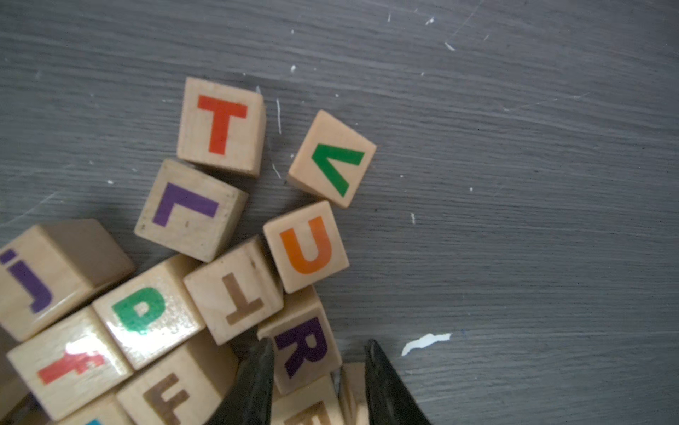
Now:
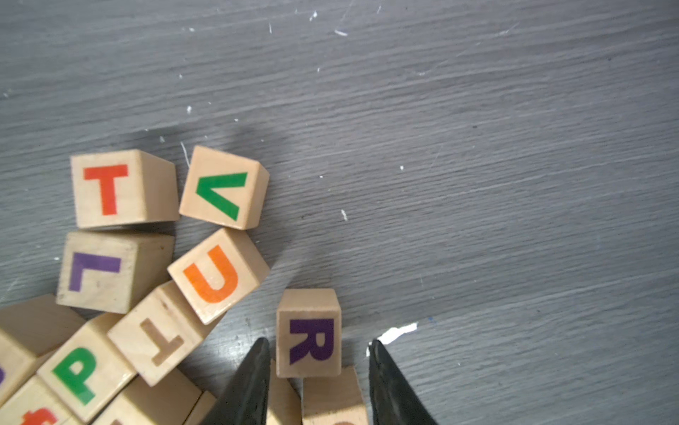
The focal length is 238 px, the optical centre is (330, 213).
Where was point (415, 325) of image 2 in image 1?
[448, 336]
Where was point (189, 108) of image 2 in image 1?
[293, 67]
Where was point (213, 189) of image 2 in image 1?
[329, 159]
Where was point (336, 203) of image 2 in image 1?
[408, 205]
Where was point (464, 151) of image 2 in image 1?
[523, 190]
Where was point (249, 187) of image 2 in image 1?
[362, 167]
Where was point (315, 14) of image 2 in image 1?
[432, 20]
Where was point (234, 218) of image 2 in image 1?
[342, 194]
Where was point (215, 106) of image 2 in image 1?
[319, 75]
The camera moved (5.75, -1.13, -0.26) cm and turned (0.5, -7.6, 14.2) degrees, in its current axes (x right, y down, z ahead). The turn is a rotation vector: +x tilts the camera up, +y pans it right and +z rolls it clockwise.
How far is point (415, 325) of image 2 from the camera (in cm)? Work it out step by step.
Match in image 1: (448, 336)
Lens distortion: small, but non-square pixels can throw off triangulation
Estimated depth ≈ 13.6 cm
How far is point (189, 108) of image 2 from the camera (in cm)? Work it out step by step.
Match in image 1: (293, 67)
Lens distortion: small, but non-square pixels can throw off triangulation
Estimated depth ≈ 12.9 cm
